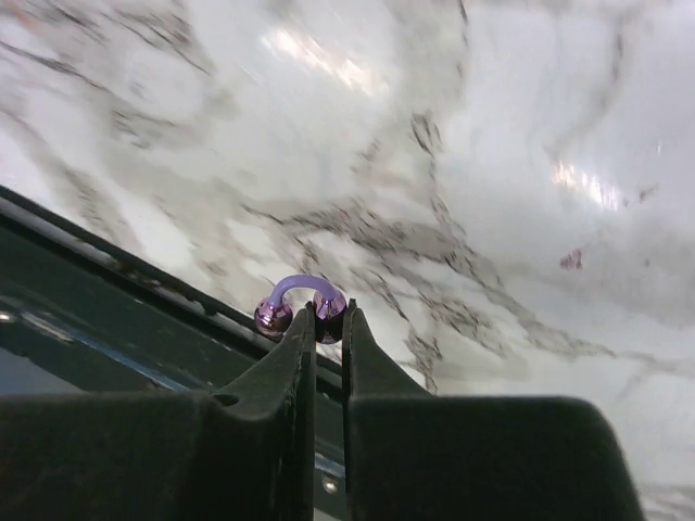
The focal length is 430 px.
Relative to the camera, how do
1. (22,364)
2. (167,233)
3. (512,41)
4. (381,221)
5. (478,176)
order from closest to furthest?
1. (512,41)
2. (478,176)
3. (381,221)
4. (167,233)
5. (22,364)

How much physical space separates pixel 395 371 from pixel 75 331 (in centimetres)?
25.3

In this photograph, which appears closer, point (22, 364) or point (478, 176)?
point (478, 176)

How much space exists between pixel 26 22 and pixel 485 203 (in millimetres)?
181

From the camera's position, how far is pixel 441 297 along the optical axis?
0.573 ft

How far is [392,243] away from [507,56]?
0.244ft

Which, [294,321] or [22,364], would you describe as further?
[22,364]

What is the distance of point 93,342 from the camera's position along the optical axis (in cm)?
26.7

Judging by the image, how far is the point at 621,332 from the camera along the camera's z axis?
16.0 cm

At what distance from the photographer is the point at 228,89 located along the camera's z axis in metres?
0.149

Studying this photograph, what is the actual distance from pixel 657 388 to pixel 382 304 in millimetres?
116

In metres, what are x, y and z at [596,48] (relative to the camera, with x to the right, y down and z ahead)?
(0.066, -0.058, 0.113)

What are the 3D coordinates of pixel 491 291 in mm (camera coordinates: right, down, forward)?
(55, 11, 166)

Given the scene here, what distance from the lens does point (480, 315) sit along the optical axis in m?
0.174

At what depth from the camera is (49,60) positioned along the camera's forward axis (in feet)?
0.536

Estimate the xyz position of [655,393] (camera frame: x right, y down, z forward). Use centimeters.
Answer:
(12.4, 5.3, 17.2)

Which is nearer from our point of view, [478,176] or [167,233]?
[478,176]

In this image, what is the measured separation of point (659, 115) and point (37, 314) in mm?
329

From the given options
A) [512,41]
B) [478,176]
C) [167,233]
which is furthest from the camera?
[167,233]

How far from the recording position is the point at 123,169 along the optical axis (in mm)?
183

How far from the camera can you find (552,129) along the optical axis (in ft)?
0.419

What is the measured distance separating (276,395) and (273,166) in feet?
0.348

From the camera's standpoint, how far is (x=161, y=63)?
0.151 meters

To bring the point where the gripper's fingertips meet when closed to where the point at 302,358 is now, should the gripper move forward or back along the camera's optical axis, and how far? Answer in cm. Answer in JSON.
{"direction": "back", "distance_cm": 5.0}

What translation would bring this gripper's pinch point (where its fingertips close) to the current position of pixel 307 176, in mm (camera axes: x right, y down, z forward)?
(-10, -52, 11)

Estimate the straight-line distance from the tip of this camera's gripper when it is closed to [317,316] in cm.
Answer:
1.0

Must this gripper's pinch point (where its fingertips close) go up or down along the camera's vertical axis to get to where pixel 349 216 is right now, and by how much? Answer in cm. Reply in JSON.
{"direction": "up", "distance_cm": 3.7}
